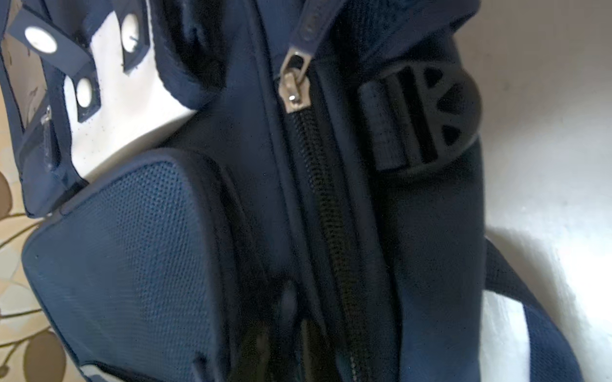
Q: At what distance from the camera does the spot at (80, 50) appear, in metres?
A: 0.151
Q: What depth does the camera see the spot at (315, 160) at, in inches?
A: 3.5
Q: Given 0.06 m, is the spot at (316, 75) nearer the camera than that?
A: no
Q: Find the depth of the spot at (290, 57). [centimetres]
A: 8.4
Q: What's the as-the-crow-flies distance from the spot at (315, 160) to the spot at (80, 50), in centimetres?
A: 14.5
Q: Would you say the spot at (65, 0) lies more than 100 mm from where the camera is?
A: yes
